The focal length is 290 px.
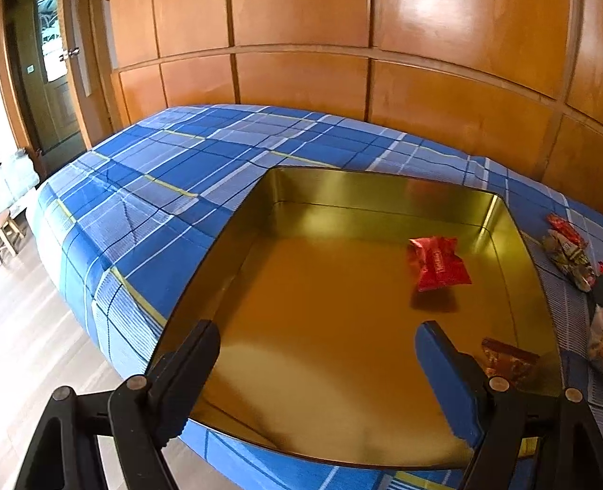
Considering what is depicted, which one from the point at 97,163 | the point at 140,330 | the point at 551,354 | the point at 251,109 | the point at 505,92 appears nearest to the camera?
the point at 551,354

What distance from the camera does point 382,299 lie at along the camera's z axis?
246mm

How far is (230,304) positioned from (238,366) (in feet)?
0.199

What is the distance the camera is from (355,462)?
0.492 ft

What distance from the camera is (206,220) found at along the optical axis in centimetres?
34.0

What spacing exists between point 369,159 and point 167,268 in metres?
0.325

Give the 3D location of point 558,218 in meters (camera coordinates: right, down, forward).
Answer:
(0.375, -0.039, 0.299)

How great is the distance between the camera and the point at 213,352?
10.0 cm

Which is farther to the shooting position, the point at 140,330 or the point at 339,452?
the point at 140,330

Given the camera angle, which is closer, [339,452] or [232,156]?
[339,452]

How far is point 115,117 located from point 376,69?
241.2cm

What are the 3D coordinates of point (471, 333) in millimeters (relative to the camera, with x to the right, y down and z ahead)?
(145, 77, 210)

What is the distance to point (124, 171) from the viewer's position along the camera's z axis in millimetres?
467

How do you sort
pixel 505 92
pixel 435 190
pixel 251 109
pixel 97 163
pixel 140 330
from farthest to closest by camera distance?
1. pixel 251 109
2. pixel 97 163
3. pixel 505 92
4. pixel 435 190
5. pixel 140 330

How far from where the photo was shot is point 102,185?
438 millimetres

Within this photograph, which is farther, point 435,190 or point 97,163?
point 97,163

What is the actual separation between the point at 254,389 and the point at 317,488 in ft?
0.287

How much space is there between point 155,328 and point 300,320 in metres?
0.131

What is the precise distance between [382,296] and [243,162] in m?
0.313

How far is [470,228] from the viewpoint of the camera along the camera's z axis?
0.304 metres

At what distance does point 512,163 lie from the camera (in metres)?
0.442

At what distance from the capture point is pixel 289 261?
0.935 feet

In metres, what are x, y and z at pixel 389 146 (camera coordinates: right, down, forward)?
(0.151, -0.171, 0.466)
